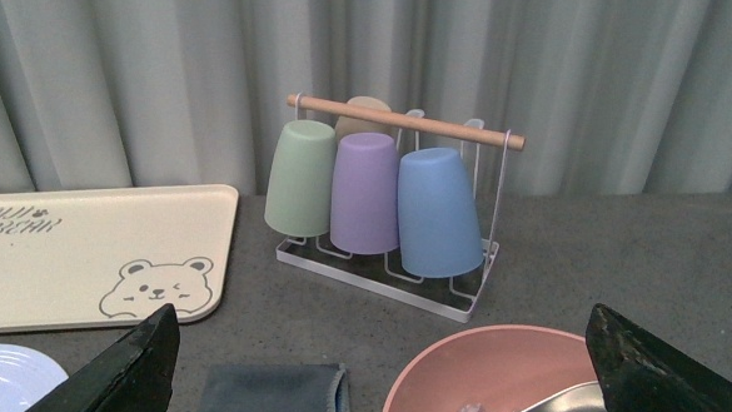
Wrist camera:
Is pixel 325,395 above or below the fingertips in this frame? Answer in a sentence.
Pixel 325,395 appears below the fingertips in the frame.
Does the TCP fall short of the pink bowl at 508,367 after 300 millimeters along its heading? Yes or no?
no
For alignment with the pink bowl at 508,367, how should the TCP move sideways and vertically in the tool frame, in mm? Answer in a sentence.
To aim the arm at the pink bowl at 508,367, jog it 120 millimeters to the right and 214 millimeters down.
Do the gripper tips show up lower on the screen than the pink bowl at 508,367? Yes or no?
No.
